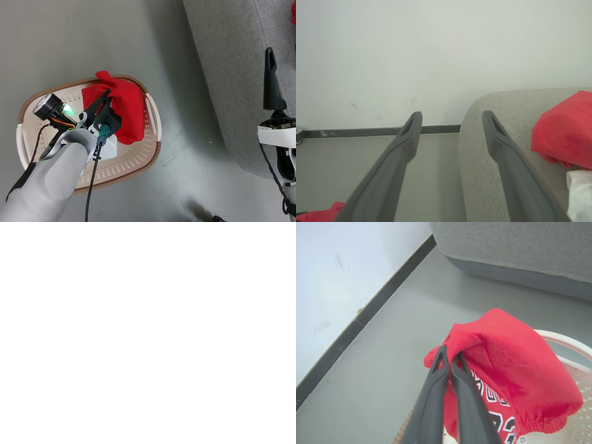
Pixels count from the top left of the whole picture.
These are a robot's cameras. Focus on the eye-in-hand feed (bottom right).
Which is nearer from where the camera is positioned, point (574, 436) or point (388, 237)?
point (574, 436)

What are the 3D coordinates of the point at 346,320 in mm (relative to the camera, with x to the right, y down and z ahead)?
(-351, -45, 558)

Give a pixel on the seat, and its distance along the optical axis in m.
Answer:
(548, 252), 0.254 m

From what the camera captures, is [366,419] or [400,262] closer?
[366,419]

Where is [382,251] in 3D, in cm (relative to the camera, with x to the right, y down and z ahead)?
(-22.6, -30.1, 56.6)

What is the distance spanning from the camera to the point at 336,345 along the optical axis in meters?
0.553

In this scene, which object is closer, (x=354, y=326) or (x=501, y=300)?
(x=501, y=300)

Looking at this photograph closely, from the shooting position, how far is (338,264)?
18.73 inches

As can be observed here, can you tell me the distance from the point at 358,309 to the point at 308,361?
23.6 centimetres

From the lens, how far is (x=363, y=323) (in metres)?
0.601

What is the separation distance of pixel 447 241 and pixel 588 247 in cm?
28.5

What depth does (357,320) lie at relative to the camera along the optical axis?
58.2 cm

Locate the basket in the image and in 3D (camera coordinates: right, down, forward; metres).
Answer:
[578,347], at (0.142, 0.015, 0.145)

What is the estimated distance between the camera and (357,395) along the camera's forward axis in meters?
0.461

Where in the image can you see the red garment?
(517, 364)

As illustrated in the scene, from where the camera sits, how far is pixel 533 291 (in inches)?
17.30

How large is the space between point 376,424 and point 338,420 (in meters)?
0.139

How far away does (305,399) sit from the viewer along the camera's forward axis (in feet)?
1.702

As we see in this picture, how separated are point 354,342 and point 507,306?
0.559 meters

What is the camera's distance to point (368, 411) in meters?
0.422
